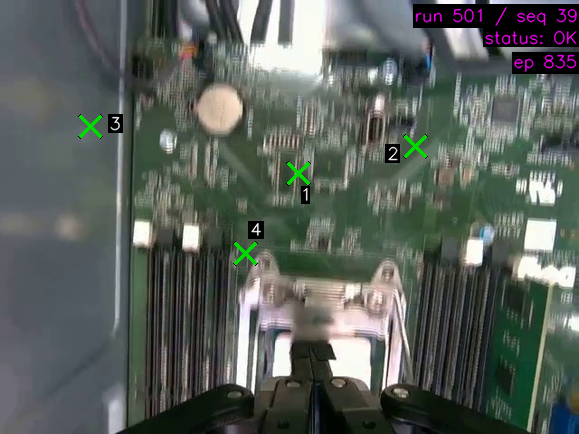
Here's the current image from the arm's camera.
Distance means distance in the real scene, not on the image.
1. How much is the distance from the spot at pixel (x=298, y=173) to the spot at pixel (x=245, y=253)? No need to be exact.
44 mm.
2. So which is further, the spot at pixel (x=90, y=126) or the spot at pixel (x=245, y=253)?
The spot at pixel (x=245, y=253).
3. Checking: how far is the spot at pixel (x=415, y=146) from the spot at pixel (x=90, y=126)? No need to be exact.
134 mm.
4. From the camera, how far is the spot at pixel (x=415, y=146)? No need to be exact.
159 mm.
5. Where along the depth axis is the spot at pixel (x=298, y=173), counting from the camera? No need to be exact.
162 mm.
